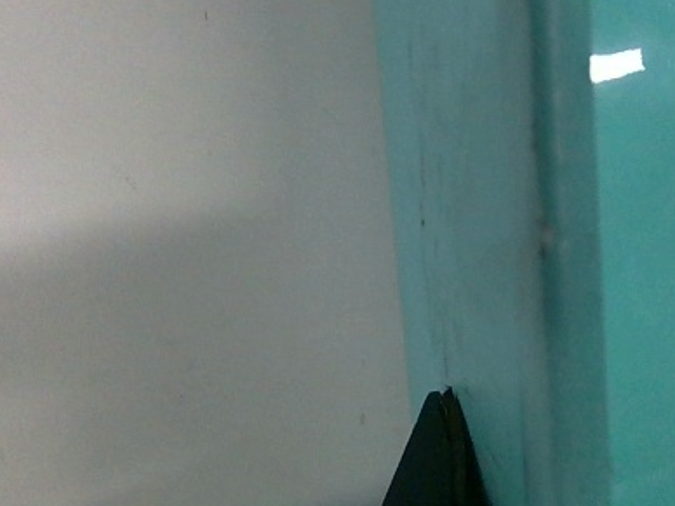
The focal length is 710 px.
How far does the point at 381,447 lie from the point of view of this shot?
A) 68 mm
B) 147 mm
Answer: B
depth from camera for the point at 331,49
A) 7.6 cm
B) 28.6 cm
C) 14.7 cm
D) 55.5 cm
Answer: C
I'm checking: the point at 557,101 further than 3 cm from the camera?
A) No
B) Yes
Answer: B
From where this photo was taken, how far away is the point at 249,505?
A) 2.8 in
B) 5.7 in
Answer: B
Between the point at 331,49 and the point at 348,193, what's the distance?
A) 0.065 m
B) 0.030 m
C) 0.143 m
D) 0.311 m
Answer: B
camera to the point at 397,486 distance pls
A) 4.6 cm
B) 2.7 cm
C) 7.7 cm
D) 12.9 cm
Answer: C
